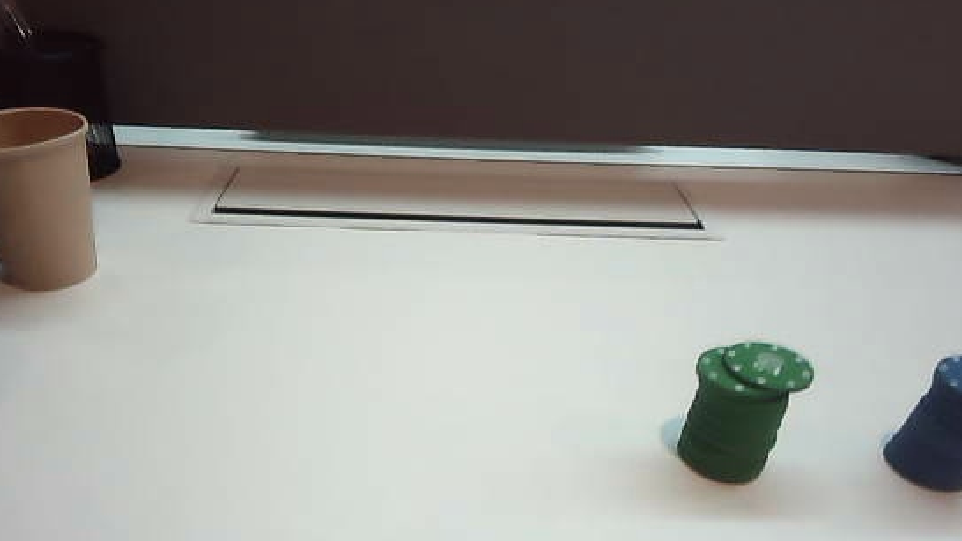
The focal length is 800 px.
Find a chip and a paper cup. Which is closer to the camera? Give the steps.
Chip: at (767, 367), depth ~ 35.4 cm
Paper cup: at (29, 194), depth ~ 45.5 cm
Compare the depths: 35.4 < 45.5
Closer to the camera: chip
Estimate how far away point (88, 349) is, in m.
0.441
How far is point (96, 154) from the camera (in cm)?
64.4
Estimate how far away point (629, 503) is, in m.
0.357
